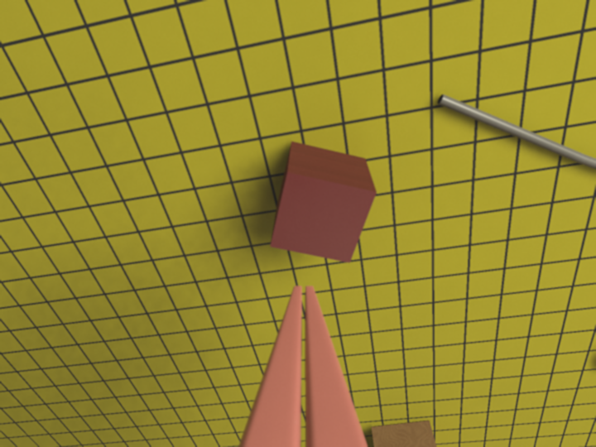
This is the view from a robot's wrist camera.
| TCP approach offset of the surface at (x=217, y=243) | 0.084 meters |
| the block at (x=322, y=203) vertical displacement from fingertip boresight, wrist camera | 0.012 meters up |
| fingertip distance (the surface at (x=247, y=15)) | 0.114 meters |
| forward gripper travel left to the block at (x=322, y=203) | 0.045 meters |
